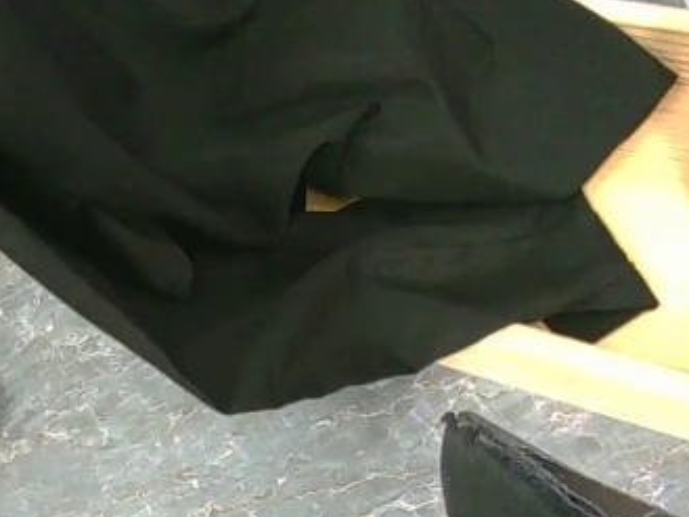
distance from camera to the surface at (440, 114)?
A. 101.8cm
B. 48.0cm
B. 48.0cm
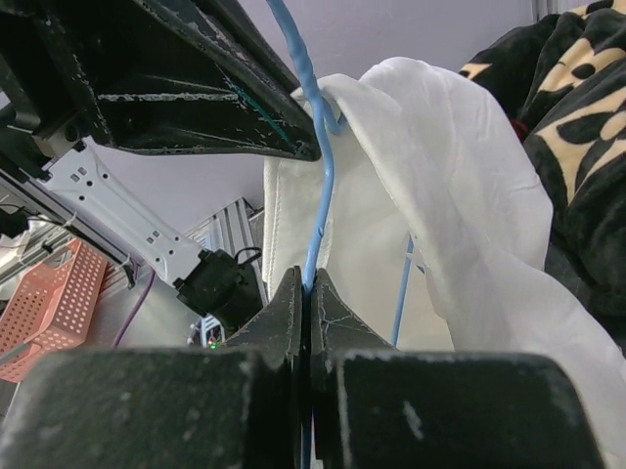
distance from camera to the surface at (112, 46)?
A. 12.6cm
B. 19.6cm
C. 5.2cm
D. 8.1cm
A. 12.6cm
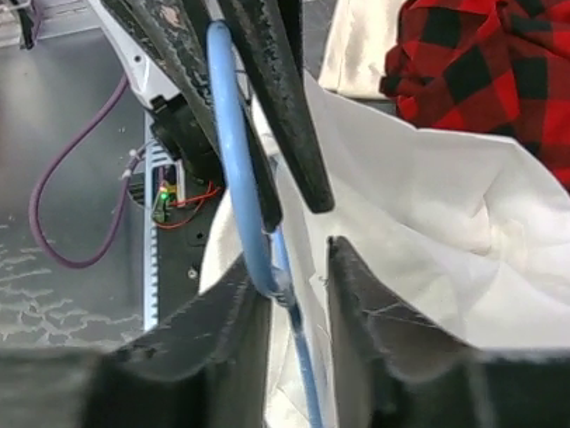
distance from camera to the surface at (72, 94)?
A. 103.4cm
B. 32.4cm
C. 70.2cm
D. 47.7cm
C. 70.2cm
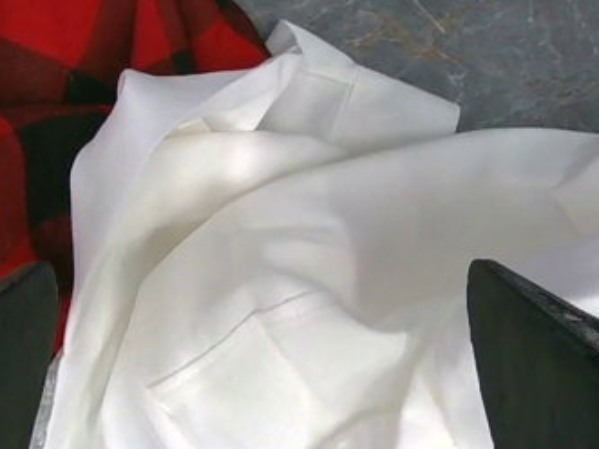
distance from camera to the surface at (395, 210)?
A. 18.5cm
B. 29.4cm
B. 29.4cm
